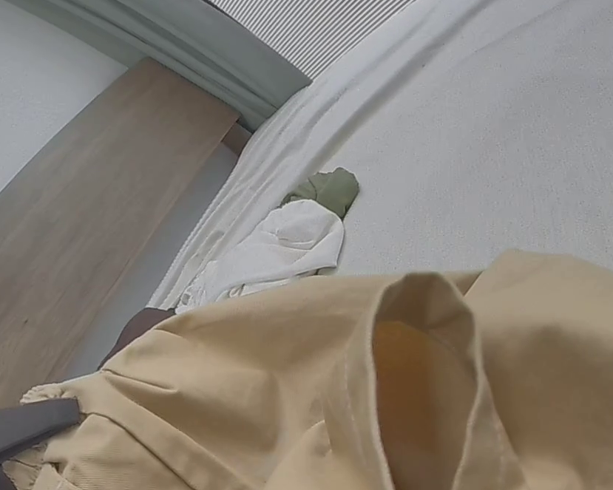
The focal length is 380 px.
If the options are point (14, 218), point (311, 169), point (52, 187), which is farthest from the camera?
point (52, 187)

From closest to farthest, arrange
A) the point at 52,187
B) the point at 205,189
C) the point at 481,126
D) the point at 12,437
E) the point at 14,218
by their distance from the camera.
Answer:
1. the point at 12,437
2. the point at 481,126
3. the point at 14,218
4. the point at 52,187
5. the point at 205,189

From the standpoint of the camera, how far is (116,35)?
3.884ft

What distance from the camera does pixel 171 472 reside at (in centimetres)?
11.6

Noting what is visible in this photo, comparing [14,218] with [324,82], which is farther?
[324,82]

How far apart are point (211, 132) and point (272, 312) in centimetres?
118.0

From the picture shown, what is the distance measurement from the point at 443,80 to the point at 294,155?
326 mm

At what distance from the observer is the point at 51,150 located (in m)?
0.91

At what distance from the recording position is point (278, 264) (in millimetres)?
352

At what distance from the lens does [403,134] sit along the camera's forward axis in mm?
423

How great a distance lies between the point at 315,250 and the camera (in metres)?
0.35

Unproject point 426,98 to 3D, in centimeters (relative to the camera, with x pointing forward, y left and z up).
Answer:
(44.0, -13.4, 16.1)

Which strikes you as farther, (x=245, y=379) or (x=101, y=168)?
(x=101, y=168)

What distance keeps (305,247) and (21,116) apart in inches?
42.57

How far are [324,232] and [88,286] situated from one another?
0.69 m

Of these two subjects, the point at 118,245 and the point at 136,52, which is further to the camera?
the point at 136,52

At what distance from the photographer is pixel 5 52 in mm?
1010

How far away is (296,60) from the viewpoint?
126.7 centimetres

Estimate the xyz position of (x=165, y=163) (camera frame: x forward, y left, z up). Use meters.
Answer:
(1.105, 0.395, 0.253)

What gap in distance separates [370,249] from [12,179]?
3.050 feet

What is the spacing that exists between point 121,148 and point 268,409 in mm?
1062

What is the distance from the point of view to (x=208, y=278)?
458 millimetres

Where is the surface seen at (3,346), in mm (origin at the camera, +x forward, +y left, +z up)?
(633, 643, -184)
